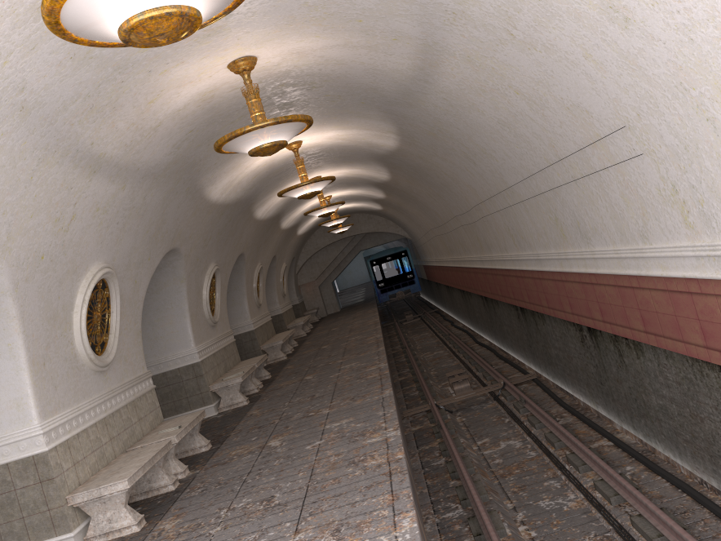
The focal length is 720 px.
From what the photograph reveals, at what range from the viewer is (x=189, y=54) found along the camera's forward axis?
6301mm

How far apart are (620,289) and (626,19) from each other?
3442mm

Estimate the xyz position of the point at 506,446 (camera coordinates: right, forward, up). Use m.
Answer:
(1.97, 9.81, -2.37)

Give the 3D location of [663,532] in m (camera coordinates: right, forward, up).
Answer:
(2.37, 5.73, -2.05)

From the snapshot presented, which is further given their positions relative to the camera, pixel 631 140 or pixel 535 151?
pixel 535 151

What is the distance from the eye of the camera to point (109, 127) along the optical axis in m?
6.59

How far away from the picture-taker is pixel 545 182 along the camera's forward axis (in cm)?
798

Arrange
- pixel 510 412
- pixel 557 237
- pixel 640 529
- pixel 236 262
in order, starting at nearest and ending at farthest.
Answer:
pixel 640 529 < pixel 557 237 < pixel 510 412 < pixel 236 262

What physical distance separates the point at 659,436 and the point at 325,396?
504 centimetres

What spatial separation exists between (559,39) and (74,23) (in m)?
3.22

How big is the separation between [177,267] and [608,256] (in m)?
7.39

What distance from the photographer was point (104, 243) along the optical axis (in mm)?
8157

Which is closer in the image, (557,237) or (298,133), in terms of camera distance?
(298,133)

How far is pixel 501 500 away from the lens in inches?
312

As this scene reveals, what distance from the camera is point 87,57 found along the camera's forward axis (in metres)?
5.29

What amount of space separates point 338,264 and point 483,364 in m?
18.4

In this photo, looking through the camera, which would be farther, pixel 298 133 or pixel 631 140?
pixel 298 133

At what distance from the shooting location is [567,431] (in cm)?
855

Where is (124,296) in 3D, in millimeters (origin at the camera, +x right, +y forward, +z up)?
(-3031, 9228, -335)

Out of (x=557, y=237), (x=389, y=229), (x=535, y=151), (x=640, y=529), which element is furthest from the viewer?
(x=389, y=229)

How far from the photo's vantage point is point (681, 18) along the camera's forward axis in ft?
12.4

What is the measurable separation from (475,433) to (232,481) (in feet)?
14.9

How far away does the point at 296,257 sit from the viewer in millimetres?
29986
